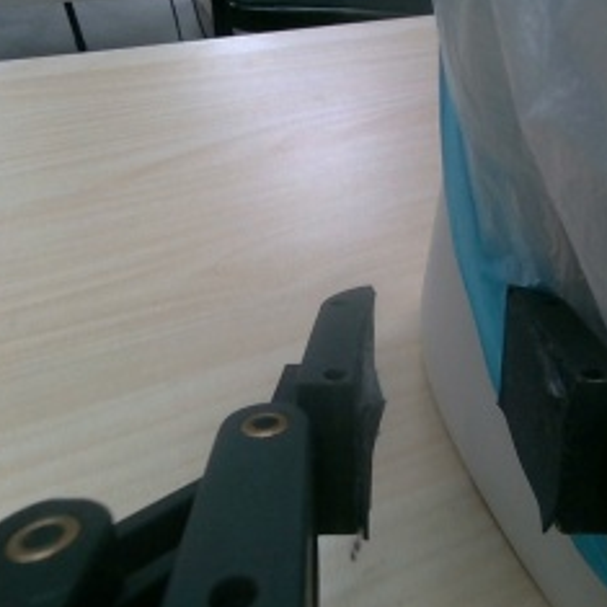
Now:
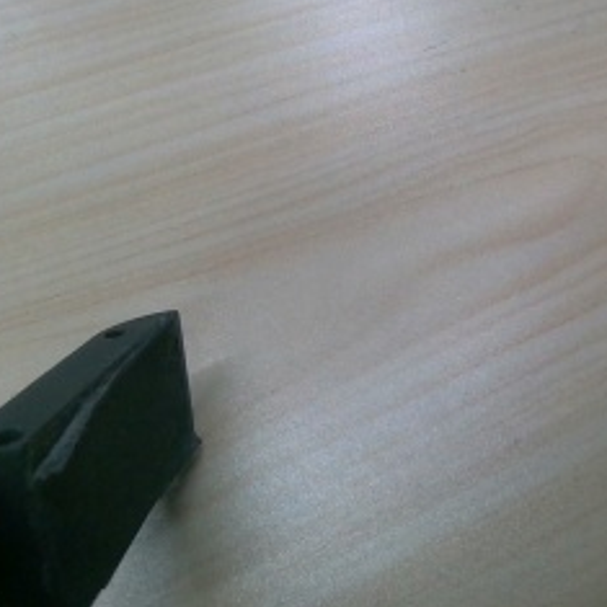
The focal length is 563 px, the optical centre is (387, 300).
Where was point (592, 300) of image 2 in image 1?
out of view
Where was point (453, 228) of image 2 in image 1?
out of view
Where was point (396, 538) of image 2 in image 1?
out of view
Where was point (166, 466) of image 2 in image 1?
on the gripper
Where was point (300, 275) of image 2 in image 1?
out of view
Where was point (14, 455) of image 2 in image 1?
on the gripper
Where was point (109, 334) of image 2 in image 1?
on the gripper
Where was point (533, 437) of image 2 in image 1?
out of view
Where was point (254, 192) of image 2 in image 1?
out of view
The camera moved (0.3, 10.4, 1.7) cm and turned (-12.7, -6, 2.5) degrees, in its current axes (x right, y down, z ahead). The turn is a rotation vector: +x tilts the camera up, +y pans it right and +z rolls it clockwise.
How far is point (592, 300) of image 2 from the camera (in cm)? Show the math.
Same point in image 1: out of view, so can't triangulate
Depth by eye ≈ 11.7 cm
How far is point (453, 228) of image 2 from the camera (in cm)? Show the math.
Same point in image 1: out of view, so can't triangulate
Depth by eye ≈ 12.5 cm
